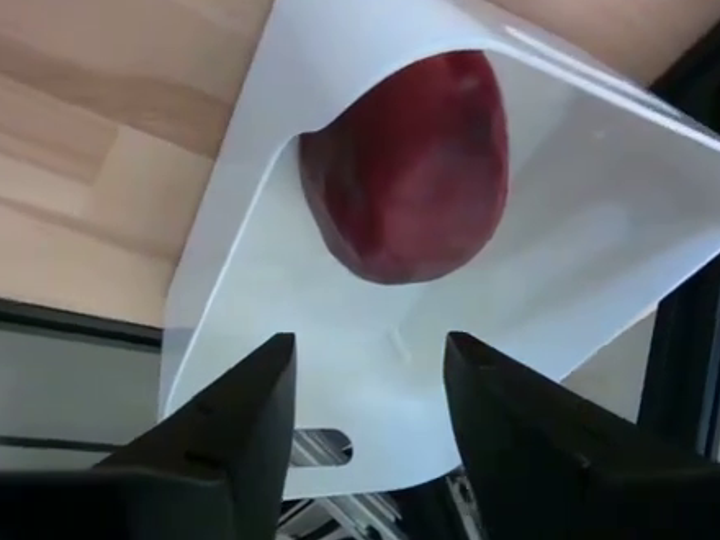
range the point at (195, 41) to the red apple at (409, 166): 8 cm
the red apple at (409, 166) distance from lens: 14 cm
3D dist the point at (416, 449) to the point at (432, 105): 18 cm
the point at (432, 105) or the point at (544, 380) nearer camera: the point at (544, 380)
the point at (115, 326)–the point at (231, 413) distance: 19 cm
